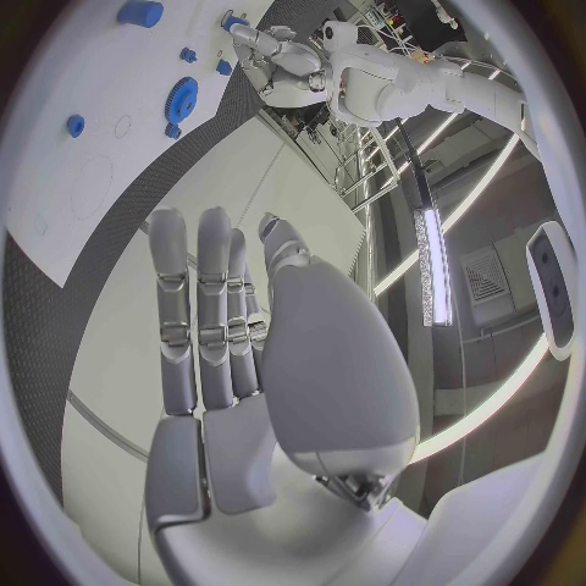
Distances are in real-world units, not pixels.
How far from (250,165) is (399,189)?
3180mm

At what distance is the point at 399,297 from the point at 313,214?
1799mm

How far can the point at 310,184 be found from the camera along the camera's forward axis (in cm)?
115.7

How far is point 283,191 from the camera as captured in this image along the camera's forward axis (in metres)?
1.082

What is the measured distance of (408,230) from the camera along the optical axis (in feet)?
7.529

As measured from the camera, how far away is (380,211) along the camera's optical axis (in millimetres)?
2968

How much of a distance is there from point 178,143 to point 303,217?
1.001 metres

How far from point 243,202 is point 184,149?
709 millimetres

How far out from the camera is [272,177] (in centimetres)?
104.1

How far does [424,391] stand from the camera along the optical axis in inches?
56.57

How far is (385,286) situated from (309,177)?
4.113 ft

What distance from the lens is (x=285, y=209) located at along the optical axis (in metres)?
1.096

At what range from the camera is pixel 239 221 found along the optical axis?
0.942m

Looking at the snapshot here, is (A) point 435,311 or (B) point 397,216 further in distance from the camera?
(B) point 397,216

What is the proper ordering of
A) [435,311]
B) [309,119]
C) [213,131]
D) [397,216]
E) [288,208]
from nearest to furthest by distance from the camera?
[213,131]
[435,311]
[288,208]
[309,119]
[397,216]

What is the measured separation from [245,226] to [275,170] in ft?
1.329

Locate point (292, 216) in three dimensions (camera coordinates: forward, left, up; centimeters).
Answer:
(111.9, -2.7, 43.1)

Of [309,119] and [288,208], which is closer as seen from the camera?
[288,208]

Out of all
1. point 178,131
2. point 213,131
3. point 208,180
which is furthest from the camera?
point 208,180

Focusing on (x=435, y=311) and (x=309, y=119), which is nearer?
(x=435, y=311)

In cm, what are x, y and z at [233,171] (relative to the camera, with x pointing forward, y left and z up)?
(90.9, 34.6, 61.7)

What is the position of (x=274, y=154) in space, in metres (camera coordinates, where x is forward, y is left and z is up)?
(1.038, 0.105, 0.804)

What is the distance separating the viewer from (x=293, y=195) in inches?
43.87
